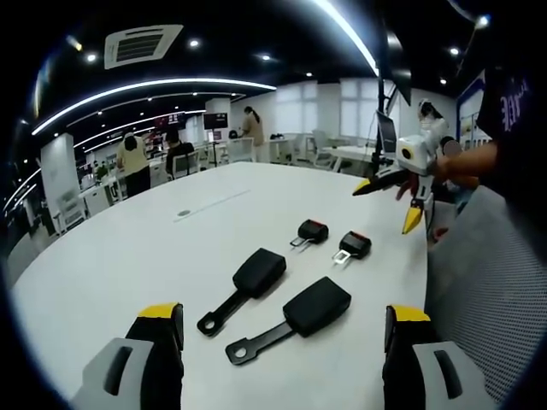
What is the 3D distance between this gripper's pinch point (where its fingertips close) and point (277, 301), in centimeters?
13.2

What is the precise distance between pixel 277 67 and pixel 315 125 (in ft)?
6.14

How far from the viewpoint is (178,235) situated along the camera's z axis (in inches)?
15.25

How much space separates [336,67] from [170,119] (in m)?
5.19

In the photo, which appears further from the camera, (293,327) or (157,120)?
(157,120)

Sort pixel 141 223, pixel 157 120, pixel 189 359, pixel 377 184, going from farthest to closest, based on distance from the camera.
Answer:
pixel 157 120 > pixel 141 223 > pixel 377 184 > pixel 189 359

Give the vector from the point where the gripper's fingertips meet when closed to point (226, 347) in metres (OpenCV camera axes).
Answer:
(-0.067, 0.093, 0.049)

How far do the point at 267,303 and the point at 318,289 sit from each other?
2.89 inches

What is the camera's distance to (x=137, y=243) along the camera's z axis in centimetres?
35.3

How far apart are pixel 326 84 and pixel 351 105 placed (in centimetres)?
91.8

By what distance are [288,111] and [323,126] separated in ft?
3.95

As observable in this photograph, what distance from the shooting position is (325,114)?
3.98 meters

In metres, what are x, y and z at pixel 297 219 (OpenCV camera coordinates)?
(0.042, 0.006, 0.436)

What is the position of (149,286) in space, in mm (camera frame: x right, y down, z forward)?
(-231, 122, 242)

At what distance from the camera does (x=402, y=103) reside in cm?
259.2

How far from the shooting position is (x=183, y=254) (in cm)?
32.7

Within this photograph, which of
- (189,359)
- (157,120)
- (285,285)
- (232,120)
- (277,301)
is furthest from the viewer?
(232,120)

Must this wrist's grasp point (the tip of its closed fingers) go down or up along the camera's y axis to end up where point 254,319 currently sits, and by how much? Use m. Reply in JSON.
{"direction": "down", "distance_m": 0.075}

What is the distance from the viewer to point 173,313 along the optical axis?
0.08 meters

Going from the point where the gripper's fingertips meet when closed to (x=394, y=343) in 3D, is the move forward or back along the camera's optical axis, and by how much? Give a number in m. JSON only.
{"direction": "back", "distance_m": 0.057}

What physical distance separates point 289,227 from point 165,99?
245.87 inches

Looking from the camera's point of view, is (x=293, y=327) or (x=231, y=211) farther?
(x=231, y=211)

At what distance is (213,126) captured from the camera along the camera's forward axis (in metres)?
2.63

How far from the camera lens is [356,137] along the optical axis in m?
3.73

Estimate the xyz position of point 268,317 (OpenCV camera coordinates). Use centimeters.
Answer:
(-1.5, 13.0, 21.1)

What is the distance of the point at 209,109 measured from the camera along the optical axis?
203.24 inches

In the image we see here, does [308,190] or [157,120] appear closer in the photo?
[308,190]
